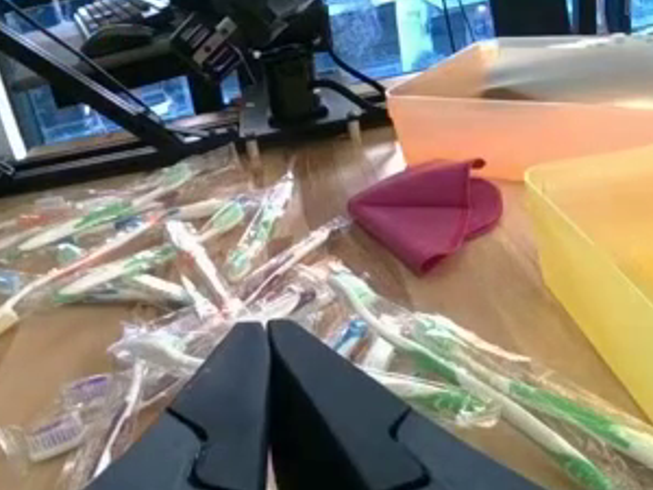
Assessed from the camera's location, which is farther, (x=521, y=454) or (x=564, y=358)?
(x=564, y=358)

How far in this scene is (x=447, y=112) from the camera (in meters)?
0.581

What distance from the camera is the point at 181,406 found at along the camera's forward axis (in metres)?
0.074

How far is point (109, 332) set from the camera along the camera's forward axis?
45.3 centimetres

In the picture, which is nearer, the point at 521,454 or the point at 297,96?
the point at 521,454

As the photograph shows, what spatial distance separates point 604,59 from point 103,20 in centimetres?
83.6

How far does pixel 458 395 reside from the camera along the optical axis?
0.331 metres

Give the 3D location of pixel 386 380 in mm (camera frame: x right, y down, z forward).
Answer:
(28, 65, 354)

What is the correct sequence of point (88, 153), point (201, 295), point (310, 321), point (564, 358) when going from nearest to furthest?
1. point (564, 358)
2. point (310, 321)
3. point (201, 295)
4. point (88, 153)

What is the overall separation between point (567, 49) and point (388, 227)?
32.0cm

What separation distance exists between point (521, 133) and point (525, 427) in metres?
0.289

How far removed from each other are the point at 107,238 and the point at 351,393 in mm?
534

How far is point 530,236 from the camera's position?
495mm

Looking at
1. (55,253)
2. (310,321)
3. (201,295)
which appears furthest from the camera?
(55,253)

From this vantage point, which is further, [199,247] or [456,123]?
[456,123]

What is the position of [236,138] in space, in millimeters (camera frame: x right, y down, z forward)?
(-96, -113, 737)

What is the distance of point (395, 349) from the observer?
1.255 ft

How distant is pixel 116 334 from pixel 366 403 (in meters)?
0.400

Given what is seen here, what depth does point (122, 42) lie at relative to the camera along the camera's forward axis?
107.5 cm

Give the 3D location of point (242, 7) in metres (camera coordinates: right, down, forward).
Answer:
(-0.064, -0.181, 0.527)

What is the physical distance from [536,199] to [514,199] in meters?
0.148

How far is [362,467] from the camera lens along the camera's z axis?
0.209 feet

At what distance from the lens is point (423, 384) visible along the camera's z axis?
0.336 metres
